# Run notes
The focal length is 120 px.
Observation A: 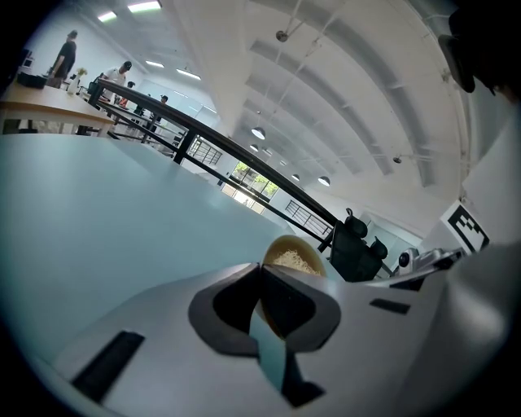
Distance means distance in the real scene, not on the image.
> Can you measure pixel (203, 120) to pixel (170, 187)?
approximately 562cm
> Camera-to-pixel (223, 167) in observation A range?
approximately 663cm
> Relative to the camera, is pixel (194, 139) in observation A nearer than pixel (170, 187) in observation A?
no
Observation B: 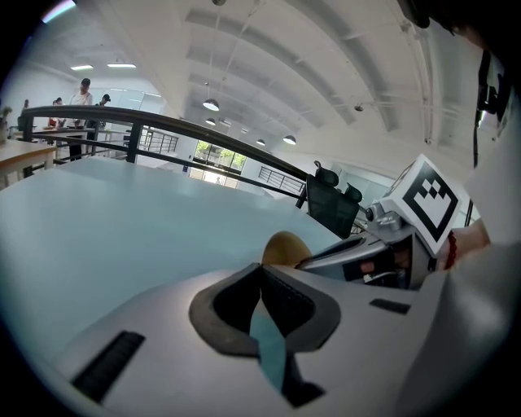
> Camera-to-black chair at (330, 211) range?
approximately 95cm
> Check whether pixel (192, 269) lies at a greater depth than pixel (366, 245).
yes
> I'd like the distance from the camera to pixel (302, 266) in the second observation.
approximately 13cm
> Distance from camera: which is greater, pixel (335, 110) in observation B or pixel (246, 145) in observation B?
pixel (335, 110) in observation B
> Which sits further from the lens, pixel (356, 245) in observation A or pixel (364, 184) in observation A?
pixel (364, 184) in observation A
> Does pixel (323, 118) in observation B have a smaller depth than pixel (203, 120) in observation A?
yes
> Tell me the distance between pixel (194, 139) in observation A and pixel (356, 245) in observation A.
approximately 144cm
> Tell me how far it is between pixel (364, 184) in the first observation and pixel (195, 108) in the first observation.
approximately 732cm
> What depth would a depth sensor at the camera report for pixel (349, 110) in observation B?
approximately 270cm
